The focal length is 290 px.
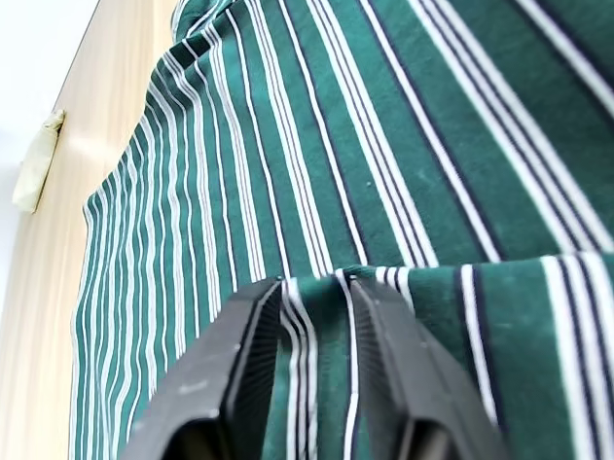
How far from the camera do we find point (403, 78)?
0.125 meters

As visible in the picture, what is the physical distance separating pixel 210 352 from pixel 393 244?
0.076m

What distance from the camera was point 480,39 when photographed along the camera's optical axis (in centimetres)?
10.9

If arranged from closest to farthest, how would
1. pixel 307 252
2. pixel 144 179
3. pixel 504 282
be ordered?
pixel 504 282
pixel 307 252
pixel 144 179

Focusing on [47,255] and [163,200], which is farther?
[47,255]

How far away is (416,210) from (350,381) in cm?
6.5

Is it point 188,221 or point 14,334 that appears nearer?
point 188,221

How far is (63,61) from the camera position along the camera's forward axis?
0.712 m

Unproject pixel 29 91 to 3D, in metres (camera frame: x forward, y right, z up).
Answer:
(0.730, -0.670, 0.333)

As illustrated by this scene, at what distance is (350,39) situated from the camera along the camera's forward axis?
0.484 feet

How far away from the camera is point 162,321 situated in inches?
7.96

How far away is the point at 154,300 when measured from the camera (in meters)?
0.216

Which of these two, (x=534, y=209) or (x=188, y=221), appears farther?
(x=188, y=221)

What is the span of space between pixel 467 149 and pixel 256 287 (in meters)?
0.086

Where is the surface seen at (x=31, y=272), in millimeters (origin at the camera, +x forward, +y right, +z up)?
(502, -471, -74)

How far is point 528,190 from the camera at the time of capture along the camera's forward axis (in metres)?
0.091

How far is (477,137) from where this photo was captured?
0.338ft

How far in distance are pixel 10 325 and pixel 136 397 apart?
537mm

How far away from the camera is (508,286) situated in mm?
83

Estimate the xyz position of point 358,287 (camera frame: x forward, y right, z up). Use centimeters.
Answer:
(8.6, 1.5, -1.7)

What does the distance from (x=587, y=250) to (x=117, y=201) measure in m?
0.358

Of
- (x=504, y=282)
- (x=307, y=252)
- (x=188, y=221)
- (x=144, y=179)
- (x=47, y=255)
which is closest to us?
(x=504, y=282)
